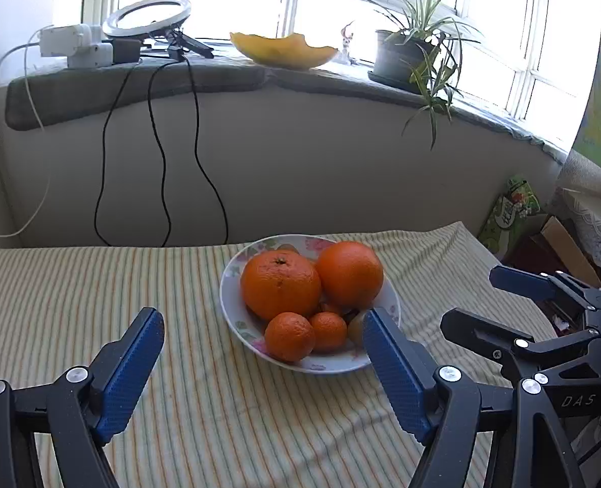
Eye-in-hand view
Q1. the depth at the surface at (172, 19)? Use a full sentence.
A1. Along the camera's viewing axis, the surface at (172, 19) is 55.7 cm out.

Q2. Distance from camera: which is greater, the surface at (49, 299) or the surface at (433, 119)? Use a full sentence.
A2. Ranking the surface at (49, 299) and the surface at (433, 119) by depth, the farther comes out as the surface at (433, 119).

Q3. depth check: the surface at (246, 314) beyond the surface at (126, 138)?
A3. nope

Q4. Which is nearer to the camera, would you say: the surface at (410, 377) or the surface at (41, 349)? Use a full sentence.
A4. In the depth comparison of the surface at (410, 377) and the surface at (41, 349), the closer one is the surface at (410, 377).

